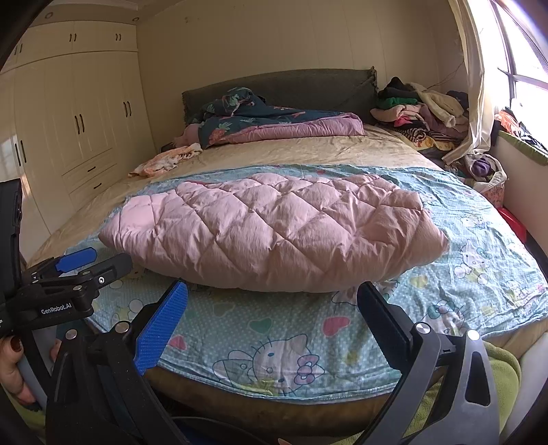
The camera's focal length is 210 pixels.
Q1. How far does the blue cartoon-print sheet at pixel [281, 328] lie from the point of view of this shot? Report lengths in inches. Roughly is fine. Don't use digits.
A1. Ten inches.

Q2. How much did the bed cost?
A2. Can't tell from the photo.

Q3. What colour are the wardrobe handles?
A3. Black.

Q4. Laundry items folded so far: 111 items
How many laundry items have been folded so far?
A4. 111 items.

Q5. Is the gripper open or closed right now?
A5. It's open.

